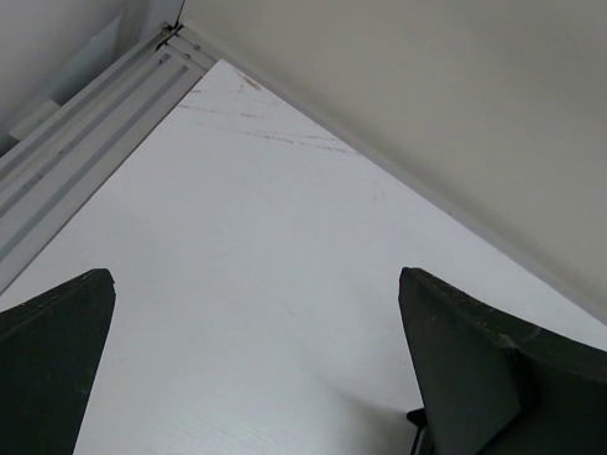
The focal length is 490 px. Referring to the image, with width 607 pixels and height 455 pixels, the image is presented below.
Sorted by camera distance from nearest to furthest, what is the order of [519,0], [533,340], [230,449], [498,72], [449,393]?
1. [533,340]
2. [449,393]
3. [230,449]
4. [519,0]
5. [498,72]

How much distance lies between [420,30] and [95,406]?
0.545 meters

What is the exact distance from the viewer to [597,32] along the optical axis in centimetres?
53.9

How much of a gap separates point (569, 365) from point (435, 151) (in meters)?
0.678

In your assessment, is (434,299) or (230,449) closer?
(434,299)

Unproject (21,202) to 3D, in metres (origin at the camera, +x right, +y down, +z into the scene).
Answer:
(-0.285, -0.026, 0.469)

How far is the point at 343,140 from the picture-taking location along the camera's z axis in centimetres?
72.6

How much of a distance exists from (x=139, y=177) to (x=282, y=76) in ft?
0.957

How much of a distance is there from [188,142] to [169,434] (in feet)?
1.093

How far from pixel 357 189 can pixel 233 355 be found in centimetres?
31.1

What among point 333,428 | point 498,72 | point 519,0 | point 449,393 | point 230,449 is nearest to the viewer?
point 449,393

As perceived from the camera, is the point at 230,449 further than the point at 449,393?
Yes

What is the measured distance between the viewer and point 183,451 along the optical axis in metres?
0.417

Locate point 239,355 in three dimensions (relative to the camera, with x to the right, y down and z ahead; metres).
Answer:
(-0.065, 0.129, 0.485)

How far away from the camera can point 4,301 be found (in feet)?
1.329

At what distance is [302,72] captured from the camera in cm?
69.9

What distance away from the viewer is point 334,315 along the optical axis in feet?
1.849

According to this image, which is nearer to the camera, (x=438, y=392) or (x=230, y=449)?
(x=438, y=392)

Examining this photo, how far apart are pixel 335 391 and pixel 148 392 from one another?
0.197 meters

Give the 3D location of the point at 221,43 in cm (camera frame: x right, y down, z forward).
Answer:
(-12.1, -27.1, 70.5)

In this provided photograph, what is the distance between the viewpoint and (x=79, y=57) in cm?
66.1

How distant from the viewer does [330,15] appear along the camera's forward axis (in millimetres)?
623

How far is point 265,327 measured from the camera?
1.686ft
